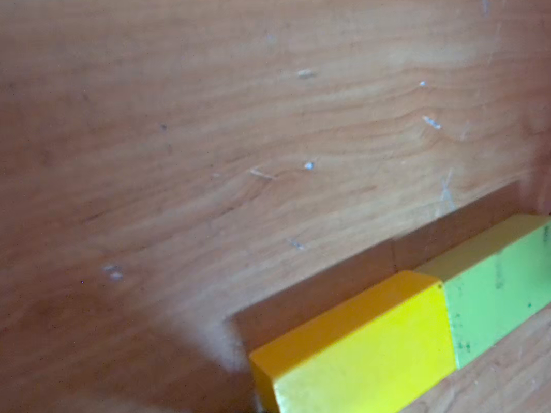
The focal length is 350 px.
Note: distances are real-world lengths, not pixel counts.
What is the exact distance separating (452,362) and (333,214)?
5.5cm

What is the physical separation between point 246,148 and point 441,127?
66 mm

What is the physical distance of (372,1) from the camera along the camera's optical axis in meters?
0.100

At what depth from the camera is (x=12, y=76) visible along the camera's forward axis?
0.205 feet

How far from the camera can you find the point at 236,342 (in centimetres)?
8.3

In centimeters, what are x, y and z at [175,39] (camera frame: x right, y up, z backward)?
(-2.2, 3.3, -7.6)

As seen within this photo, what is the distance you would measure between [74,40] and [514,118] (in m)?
0.137

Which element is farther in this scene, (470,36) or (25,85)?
(470,36)

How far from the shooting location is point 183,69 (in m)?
0.077

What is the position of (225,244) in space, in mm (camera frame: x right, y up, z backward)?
(-12, -9, -82)

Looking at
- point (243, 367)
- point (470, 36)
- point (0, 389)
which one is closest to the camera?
point (0, 389)

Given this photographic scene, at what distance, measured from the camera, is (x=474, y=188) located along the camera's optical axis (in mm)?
122

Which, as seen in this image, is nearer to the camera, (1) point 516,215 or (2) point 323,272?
(2) point 323,272

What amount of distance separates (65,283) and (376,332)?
0.073 m

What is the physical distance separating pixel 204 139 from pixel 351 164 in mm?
42

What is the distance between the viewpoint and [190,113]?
3.06 inches

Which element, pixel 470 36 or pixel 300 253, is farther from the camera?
pixel 470 36

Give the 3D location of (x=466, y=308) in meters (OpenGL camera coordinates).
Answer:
(0.056, -0.029, -0.105)

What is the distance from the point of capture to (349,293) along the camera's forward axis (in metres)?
0.099

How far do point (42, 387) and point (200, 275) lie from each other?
0.125 ft

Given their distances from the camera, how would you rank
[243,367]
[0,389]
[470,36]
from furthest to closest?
[470,36] → [243,367] → [0,389]

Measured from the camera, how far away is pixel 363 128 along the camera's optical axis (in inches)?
3.93

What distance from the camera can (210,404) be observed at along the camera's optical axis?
80 millimetres
